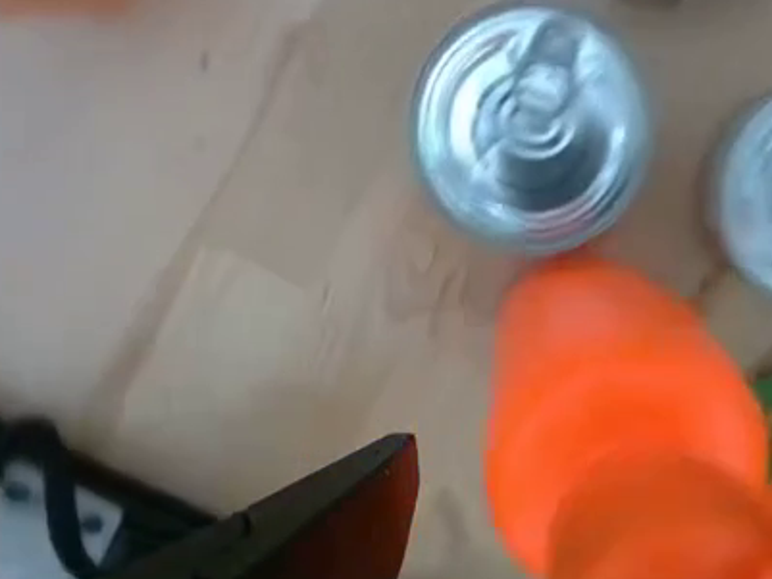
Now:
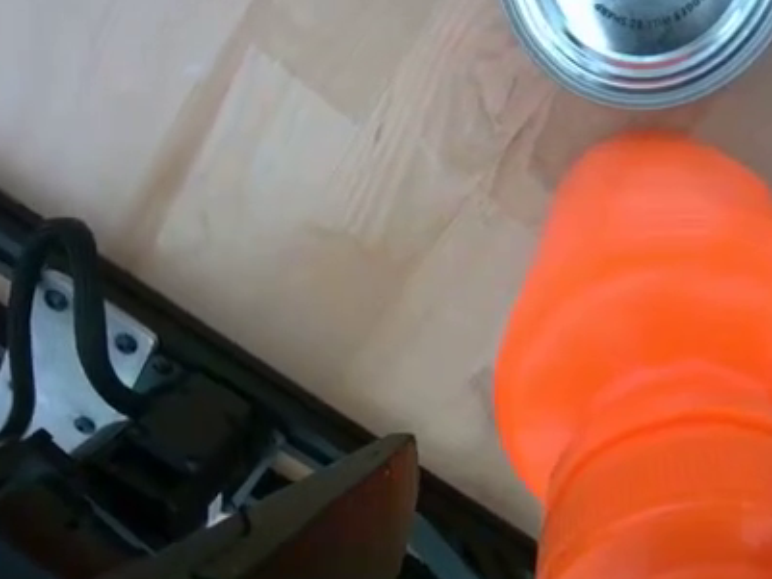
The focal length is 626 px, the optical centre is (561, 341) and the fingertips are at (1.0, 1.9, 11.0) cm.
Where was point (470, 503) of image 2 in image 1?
out of view
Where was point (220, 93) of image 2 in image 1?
[177, 284]
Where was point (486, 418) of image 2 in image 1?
[453, 538]
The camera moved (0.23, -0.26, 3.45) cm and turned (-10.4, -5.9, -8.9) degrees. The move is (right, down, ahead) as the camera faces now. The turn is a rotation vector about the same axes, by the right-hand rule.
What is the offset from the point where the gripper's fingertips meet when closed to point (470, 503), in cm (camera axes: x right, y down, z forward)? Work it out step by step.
Same point in image 1: out of view, so can't triangulate
Depth by eye ≈ 31.1 cm
Right of the camera = (x - centre x) * depth / focal length = (470 - 561) * 31.1 / 626 = -4.5 cm
Down from the camera = (y - centre y) * depth / focal length = (503 - 341) * 31.1 / 626 = 8.0 cm
Offset = (right, down, depth) - fingertips = (-4.5, 8.0, 31.1) - (1.0, 1.9, 11.0) = (-5.5, 6.1, 20.1) cm
Would closing now pinch that exact spot? no
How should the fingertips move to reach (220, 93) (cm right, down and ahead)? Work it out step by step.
Same point in image 1: (177, 284)
Lens distortion: small
With the camera's turn undone = (177, 284) rotated by (10.4, 5.9, 8.9) degrees = (269, 119)
Disparity in x = 269 - 220 = 49 px
Pixels from centre = 269 - 561 = -292 px
Depth = (focal length * move right - pixels from centre * move ahead) / disparity = (626 * 0.23 - (-292) * 3.45) / 49 = (143.98 - (-1007.4)) / 49 = 1151.38 / 49 = 23.5 cm
Right of the camera ≈ -13.0 cm
Down from the camera ≈ -9.4 cm
Offset = (right, down, depth) - fingertips = (-13.0, -9.4, 23.5) - (1.0, 1.9, 11.0) = (-14.0, -11.3, 12.5) cm
Would closing now pinch that exact spot? no
